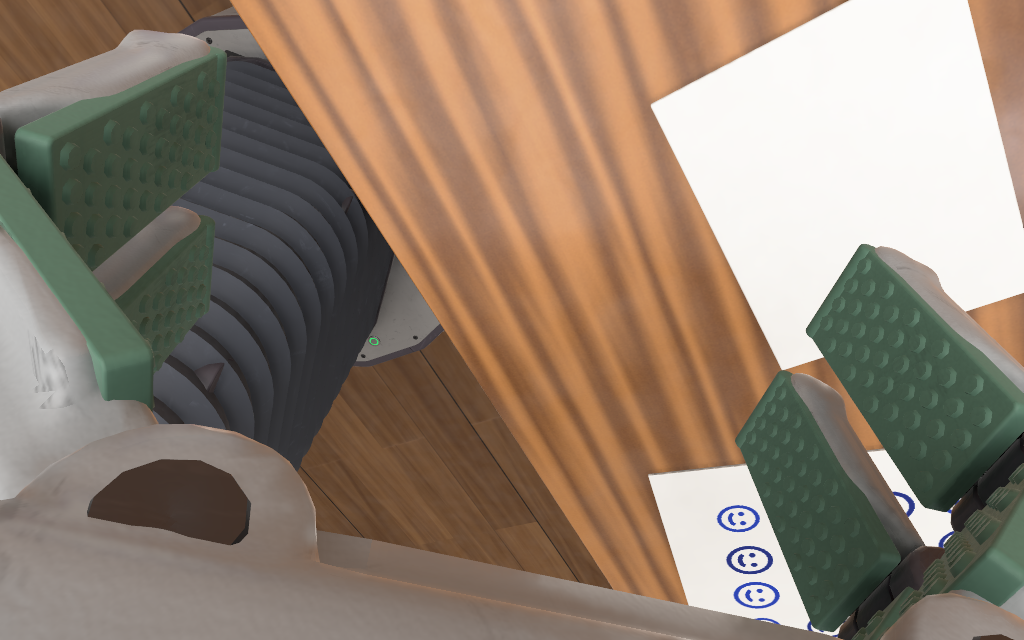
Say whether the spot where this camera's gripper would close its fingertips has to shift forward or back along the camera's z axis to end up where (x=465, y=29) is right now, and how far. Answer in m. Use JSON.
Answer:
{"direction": "forward", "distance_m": 0.261}

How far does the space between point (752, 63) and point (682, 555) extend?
17.29 inches

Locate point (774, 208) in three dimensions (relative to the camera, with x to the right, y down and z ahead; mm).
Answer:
(162, -69, 421)

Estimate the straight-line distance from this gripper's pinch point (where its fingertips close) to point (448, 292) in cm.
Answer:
37.3

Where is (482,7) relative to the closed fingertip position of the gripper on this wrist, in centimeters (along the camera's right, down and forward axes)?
(-1.8, -16.6, 25.2)

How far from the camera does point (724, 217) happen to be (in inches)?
16.91

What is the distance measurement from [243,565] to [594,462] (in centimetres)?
56.1

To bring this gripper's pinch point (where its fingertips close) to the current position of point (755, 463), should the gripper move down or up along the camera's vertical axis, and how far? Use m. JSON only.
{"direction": "down", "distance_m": 0.038}

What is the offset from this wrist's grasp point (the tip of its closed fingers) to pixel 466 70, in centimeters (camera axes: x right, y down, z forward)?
(-2.9, -13.9, 27.4)

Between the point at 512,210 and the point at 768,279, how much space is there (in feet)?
0.574

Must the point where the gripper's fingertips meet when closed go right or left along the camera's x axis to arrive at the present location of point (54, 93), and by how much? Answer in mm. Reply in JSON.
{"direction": "left", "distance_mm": 53}

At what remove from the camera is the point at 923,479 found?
0.096 meters

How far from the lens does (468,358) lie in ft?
1.747

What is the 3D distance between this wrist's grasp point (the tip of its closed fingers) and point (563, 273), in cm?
34.8

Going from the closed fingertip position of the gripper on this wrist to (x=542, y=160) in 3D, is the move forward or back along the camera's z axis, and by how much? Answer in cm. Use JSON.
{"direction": "forward", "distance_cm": 30.0}

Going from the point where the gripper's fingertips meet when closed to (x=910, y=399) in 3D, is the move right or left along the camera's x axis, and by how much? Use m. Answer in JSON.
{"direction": "right", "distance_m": 0.058}

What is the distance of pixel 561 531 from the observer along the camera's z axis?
1.809m

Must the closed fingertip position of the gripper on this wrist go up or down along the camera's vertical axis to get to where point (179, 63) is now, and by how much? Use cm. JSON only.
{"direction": "up", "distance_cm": 2.8}

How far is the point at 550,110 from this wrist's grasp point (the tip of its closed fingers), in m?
0.305

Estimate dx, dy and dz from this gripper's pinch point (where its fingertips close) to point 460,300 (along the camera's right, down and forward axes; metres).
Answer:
(-0.040, -0.006, 0.372)
